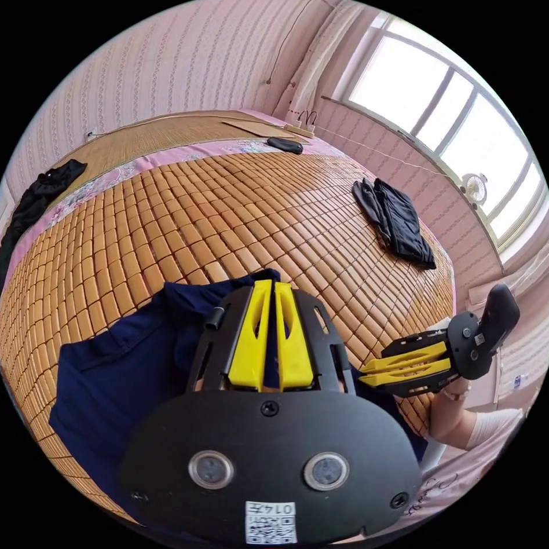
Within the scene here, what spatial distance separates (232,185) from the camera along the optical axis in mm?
368

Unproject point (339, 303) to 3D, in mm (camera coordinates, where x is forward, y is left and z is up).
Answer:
(271, -115, -51)

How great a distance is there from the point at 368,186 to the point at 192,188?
60.5 cm

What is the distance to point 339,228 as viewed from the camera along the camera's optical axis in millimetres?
387

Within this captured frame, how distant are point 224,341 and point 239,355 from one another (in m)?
0.011

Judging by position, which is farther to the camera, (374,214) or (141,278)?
(374,214)

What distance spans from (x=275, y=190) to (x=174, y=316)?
369mm

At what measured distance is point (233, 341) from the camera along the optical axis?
0.073 m

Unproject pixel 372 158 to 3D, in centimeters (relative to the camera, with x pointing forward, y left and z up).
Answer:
(124.9, -99.7, 120.7)

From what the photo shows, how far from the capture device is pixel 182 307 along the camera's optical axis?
175 mm

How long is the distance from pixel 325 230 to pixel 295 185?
0.192 meters

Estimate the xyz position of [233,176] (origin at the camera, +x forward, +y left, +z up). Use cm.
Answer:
(38.7, 11.1, 26.4)

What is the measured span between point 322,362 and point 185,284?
0.698ft

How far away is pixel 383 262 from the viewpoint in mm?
377

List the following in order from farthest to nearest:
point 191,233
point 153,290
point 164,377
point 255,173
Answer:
point 255,173, point 191,233, point 153,290, point 164,377

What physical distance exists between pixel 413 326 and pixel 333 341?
1.265 feet

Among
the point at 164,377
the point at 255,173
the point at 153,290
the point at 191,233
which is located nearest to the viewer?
the point at 164,377

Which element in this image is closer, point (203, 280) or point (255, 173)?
point (203, 280)

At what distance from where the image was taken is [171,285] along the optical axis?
0.187m

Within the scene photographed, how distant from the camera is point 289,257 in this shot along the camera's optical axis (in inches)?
11.37

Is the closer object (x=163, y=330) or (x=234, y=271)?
(x=163, y=330)

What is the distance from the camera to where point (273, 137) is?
0.662 metres

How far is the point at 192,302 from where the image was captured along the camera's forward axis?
181mm
